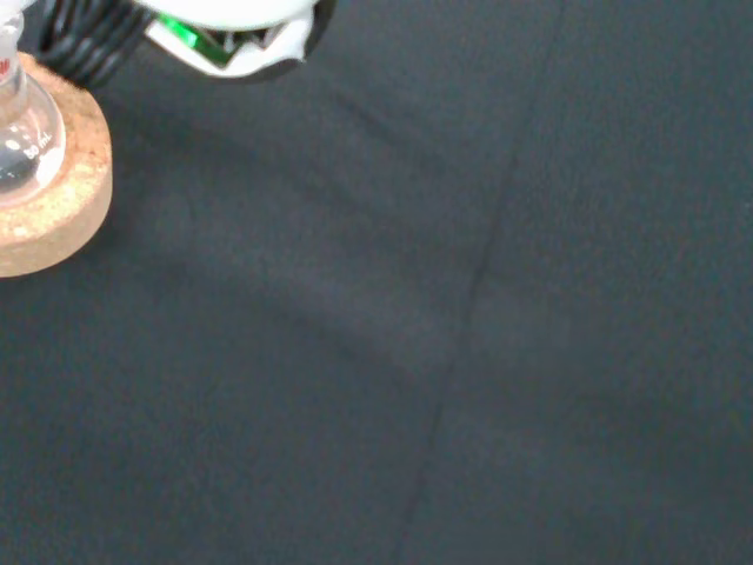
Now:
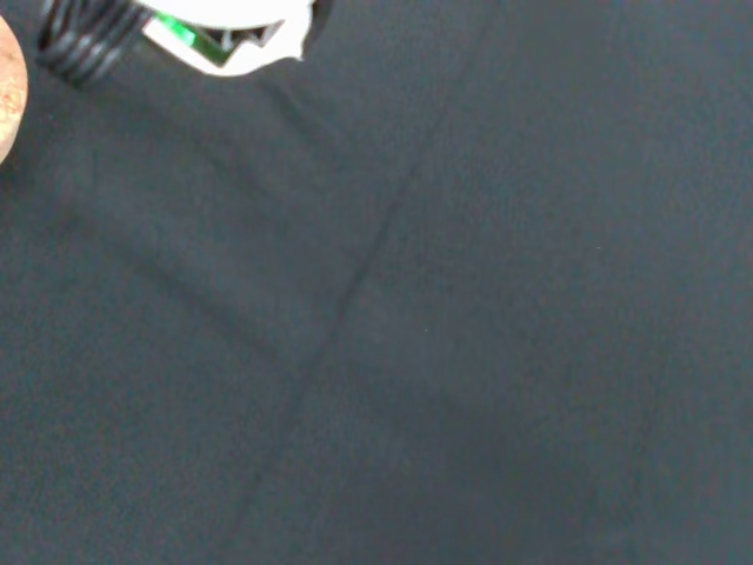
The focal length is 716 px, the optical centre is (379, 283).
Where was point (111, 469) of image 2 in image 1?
[253, 513]
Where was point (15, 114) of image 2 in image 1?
[103, 168]
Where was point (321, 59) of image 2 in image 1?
[397, 69]
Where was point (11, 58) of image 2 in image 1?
[91, 116]
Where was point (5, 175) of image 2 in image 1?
[108, 235]
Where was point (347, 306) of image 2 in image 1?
[472, 310]
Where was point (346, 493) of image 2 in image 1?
[512, 513]
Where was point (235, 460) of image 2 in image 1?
[382, 490]
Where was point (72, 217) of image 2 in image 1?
[177, 264]
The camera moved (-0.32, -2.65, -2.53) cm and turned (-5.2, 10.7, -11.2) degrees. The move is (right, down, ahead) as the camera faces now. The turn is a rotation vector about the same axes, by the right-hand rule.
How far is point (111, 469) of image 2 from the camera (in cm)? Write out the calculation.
Same point in image 1: (253, 513)
Lens distortion: small
Without the rotation = (253, 513) rotated by (5.2, -10.7, 11.2) degrees = (76, 412)
Parallax in y = 412 - 469 = -57 px
Pixels from centre = 412 - 283 = 129 px
Depth = (focal length × move down - pixels from centre × move ahead) / parallax = (716 × (-2.65) - 129 × (-2.53)) / (-57) = (-1897.4 - (-326.37)) / (-57) = -1571.03 / (-57) = 27.6 cm
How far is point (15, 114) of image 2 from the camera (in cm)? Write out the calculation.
Same point in image 1: (103, 168)
Lens distortion: small
Without the rotation = (103, 168) rotated by (5.2, -10.7, 11.2) degrees = (-34, 14)
Parallax in y = 14 - 114 = -100 px
Pixels from centre = 14 - 283 = -269 px
Depth = (focal length × move down - pixels from centre × move ahead) / parallax = (716 × (-2.65) - (-269) × (-2.53)) / (-100) = (-1897.4 - 680.57) / (-100) = -2577.97 / (-100) = 25.8 cm
